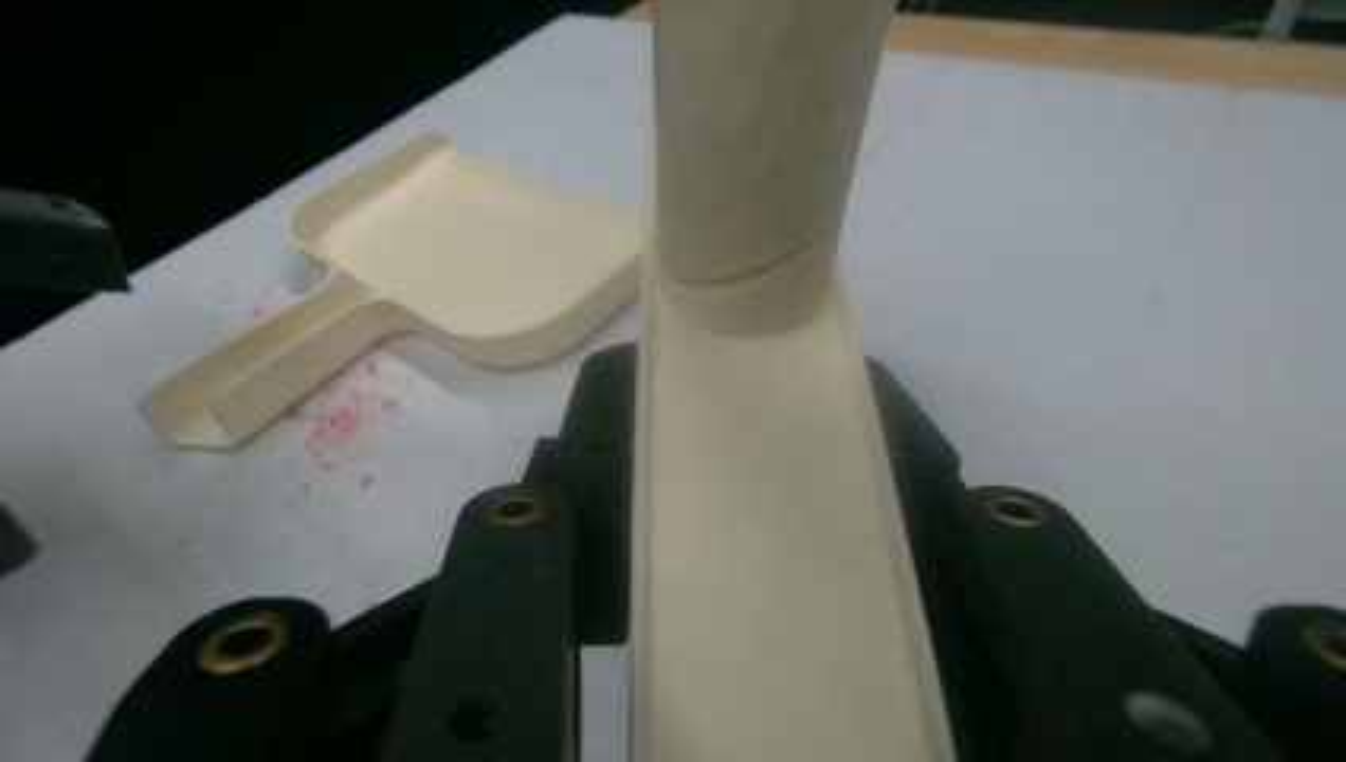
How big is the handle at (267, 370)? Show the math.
Actual size ≈ 8.5 cm
Edge pixels: (166, 435), (378, 300)
Apparent size = √((378 - 166)² + (435 - 300)²) = 251 px
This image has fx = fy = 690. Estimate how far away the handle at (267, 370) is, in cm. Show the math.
Distance = focal length × actual size / apparent size = 690 × 8.5 / 251 = 23.4 cm
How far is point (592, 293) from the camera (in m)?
0.238
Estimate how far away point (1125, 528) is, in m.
0.169
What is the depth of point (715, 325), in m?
0.092
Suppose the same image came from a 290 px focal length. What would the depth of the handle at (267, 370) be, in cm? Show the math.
Distance = focal length × actual size / apparent size = 290 × 8.5 / 251 = 9.8 cm
